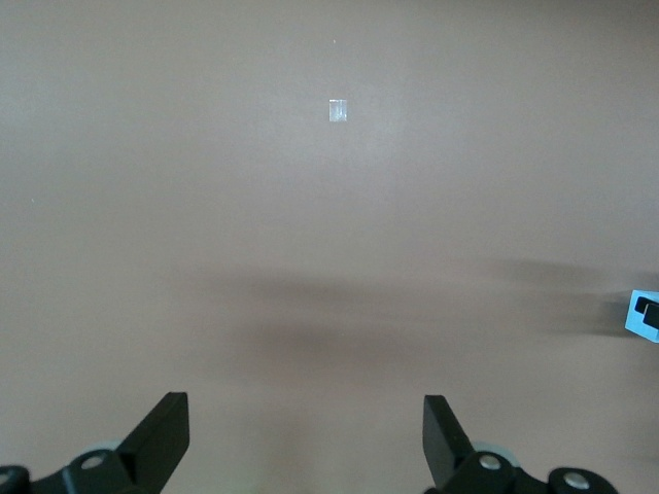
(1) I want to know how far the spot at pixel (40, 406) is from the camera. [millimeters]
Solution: That's 649 millimeters.
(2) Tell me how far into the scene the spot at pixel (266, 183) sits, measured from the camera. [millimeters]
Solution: 581 millimeters or so.
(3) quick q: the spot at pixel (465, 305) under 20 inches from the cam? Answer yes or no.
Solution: No.
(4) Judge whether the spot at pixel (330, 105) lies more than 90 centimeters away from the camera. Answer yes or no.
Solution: No.
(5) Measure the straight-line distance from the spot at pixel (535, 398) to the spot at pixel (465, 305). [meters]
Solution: Straight line: 0.194 meters.
